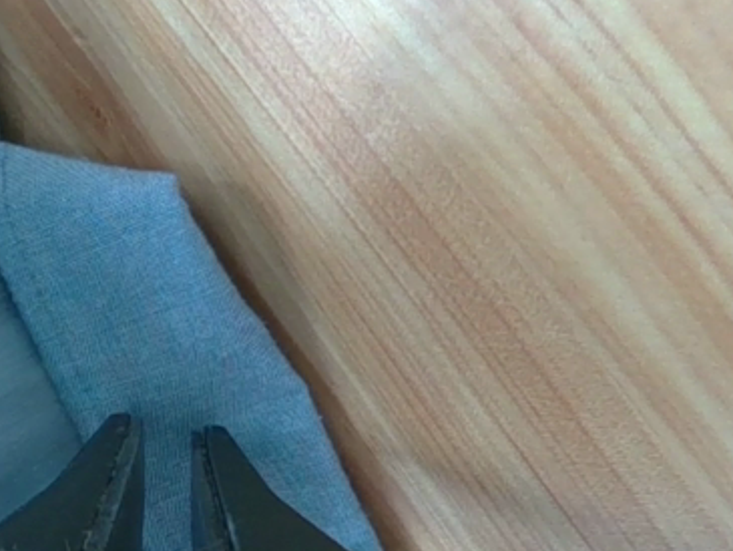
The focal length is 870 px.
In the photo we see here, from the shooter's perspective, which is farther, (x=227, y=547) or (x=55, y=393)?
(x=55, y=393)

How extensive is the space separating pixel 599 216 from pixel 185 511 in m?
0.08

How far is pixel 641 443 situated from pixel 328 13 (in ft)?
0.24

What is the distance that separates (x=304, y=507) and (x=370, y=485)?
0.01 m

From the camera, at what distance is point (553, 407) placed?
130 mm

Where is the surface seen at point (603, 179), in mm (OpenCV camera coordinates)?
(27, -11, 114)

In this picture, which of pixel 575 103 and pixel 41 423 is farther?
pixel 41 423

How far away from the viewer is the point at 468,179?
123 mm

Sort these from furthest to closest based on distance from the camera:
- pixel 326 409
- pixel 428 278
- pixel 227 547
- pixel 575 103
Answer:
pixel 326 409 > pixel 428 278 > pixel 575 103 > pixel 227 547

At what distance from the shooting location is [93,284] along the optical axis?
0.14 metres

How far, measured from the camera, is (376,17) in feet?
0.40

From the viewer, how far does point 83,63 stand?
15.3 cm

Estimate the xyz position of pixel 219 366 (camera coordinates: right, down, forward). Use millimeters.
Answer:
(-25, 15, 146)

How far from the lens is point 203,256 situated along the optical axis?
0.474 ft

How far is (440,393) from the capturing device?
13.9 centimetres

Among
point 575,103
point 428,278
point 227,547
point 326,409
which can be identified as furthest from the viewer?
point 326,409

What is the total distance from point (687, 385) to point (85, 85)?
4.29 inches

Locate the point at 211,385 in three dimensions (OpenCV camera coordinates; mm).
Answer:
(-26, 19, 146)

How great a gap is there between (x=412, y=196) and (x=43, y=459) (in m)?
0.08

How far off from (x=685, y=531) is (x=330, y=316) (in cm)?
5.9

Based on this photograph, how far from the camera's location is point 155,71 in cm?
14.5

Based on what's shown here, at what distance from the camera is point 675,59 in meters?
0.10

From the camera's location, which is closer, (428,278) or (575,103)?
(575,103)
